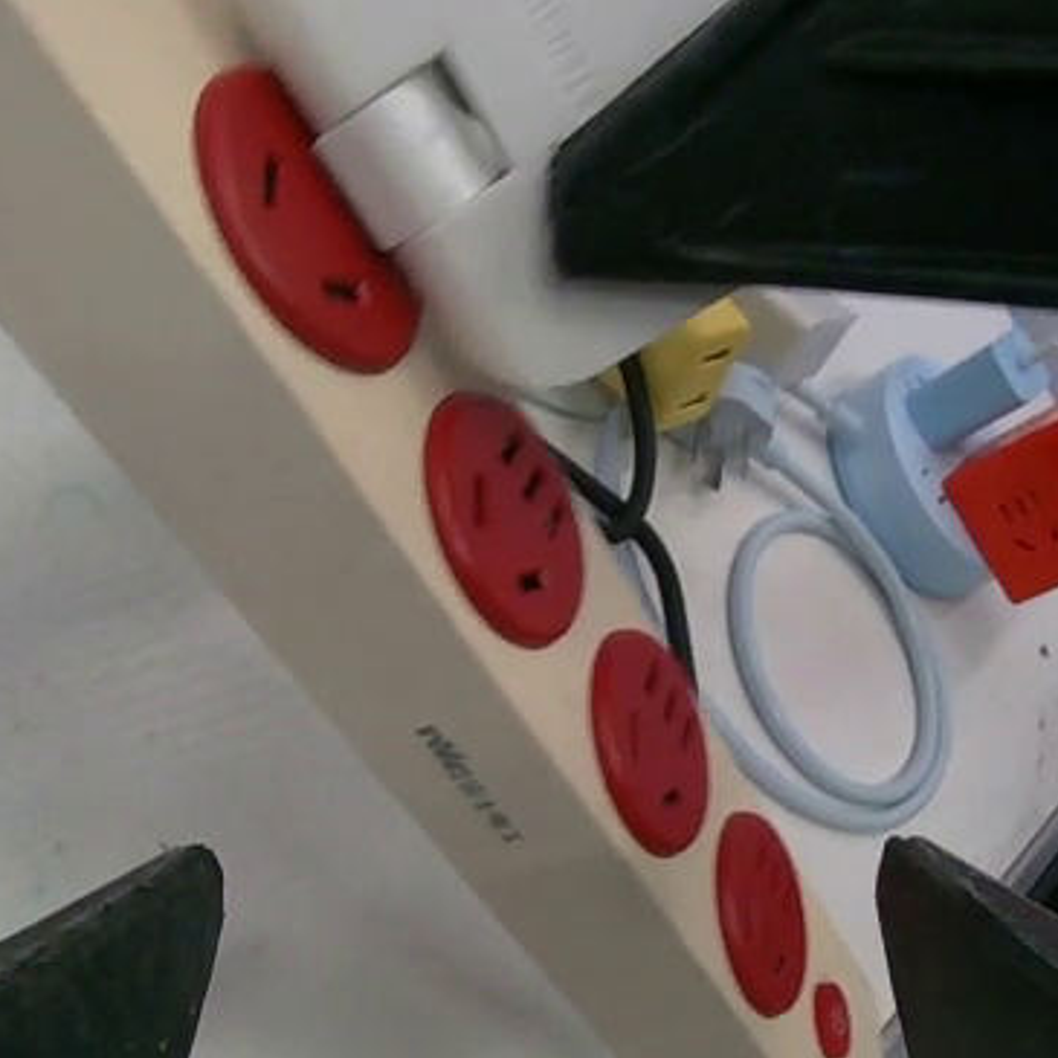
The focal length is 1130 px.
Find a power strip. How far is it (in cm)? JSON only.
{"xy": [18, 102], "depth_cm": 10.0}
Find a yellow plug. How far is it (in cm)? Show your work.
Position in the image: (688, 363)
Edges: (652, 395), (748, 335)
Apparent size = √((748 − 652)² + (395 − 335)²) = 113 px
Real size ≈ 3.4 cm
Distance from the camera = focal length × real size ÷ apparent size = 1130 × 3.4 ÷ 113 = 34.0 cm
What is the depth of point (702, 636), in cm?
36.3
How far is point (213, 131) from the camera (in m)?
0.11
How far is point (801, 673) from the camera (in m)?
0.39
